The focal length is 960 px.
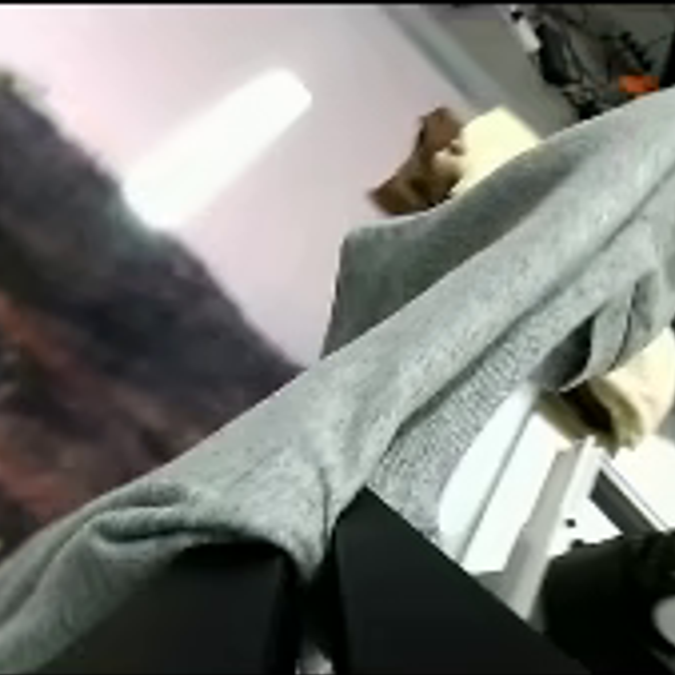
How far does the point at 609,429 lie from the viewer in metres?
0.941

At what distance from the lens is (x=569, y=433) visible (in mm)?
909

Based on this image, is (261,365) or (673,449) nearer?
(261,365)

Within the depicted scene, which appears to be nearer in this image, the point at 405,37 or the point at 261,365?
the point at 261,365

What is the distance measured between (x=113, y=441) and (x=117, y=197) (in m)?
0.202

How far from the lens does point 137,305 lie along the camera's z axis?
679 mm

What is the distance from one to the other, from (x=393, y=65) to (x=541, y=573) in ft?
1.854

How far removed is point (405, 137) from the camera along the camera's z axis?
984mm

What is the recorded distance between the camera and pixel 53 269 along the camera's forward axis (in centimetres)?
65.0

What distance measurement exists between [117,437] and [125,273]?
132 mm

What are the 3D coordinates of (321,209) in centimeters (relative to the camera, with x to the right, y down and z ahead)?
(-1.4, -11.3, 85.1)

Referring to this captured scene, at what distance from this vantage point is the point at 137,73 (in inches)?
31.23

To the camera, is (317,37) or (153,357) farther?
(317,37)

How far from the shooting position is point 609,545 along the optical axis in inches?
28.31

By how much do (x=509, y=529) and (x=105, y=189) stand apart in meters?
0.423

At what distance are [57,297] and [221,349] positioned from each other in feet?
0.412

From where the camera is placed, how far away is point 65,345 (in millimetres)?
626

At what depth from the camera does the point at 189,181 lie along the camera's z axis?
0.770 metres

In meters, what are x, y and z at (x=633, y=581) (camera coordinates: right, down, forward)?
(0.202, 0.167, 0.660)

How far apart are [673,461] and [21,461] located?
68.3 cm

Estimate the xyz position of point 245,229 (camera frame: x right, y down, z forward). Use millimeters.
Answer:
(-75, -88, 782)
